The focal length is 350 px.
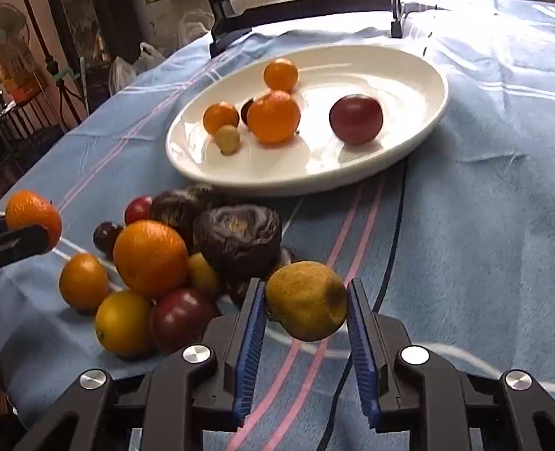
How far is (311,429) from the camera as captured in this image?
0.428 ft

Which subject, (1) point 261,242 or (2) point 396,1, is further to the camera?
(2) point 396,1

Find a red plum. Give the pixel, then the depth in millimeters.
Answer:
[356,120], 241 millimeters

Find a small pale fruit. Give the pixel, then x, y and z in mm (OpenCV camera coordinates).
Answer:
(227, 140), at (-44, -73, 296)

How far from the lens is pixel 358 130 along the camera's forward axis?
0.798 ft

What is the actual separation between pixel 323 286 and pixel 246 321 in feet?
0.102

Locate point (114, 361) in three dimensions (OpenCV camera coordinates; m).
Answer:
(-0.092, 0.077, 0.170)

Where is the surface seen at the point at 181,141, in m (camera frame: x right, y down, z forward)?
(-0.090, -0.076, 0.307)

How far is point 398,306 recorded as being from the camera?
6.36 inches

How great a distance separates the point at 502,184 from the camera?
193 millimetres

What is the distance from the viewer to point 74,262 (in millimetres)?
208

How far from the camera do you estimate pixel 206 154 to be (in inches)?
12.26

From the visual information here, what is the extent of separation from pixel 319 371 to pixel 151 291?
93 mm

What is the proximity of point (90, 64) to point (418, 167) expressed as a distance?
196.3 cm

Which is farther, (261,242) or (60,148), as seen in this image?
(60,148)

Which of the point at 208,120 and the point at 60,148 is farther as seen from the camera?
the point at 60,148

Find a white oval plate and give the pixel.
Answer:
[362,167]

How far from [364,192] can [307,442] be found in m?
0.162

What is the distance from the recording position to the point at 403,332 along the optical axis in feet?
0.299

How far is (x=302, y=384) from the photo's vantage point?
0.149m
